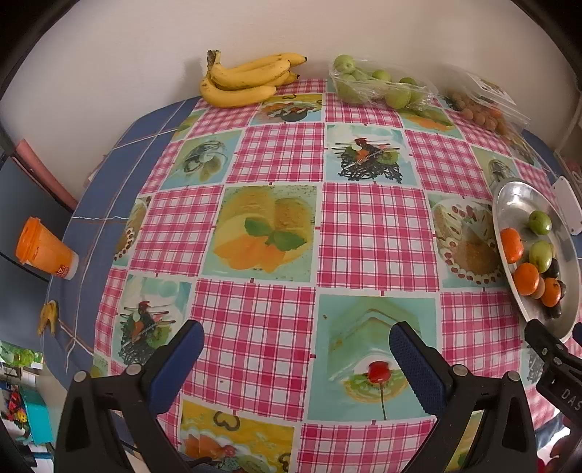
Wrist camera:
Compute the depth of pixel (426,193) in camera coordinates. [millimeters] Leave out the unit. 221
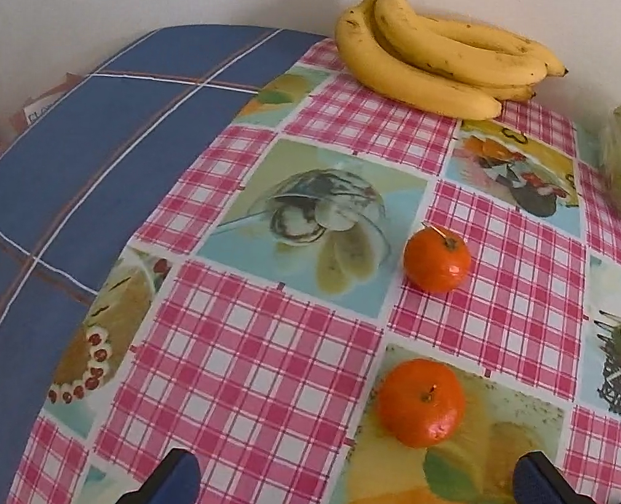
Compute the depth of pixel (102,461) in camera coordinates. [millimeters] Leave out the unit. 150
